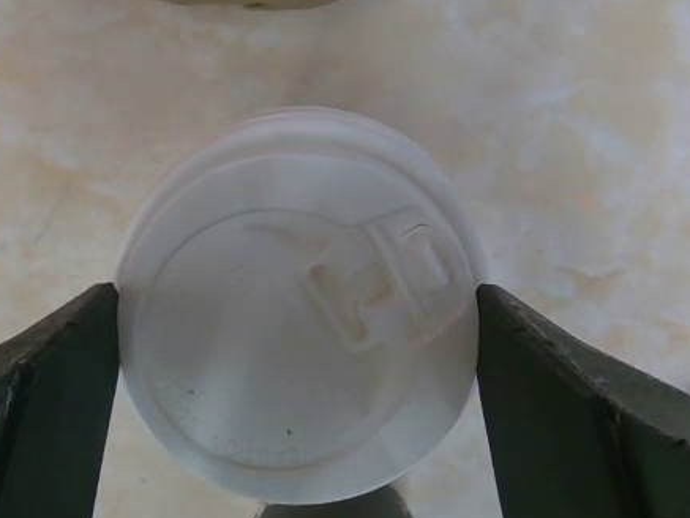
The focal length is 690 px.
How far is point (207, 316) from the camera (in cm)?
13.7
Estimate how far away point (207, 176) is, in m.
0.13
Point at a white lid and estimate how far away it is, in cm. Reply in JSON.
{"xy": [297, 278], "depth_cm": 13.5}
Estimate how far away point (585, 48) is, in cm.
27.4
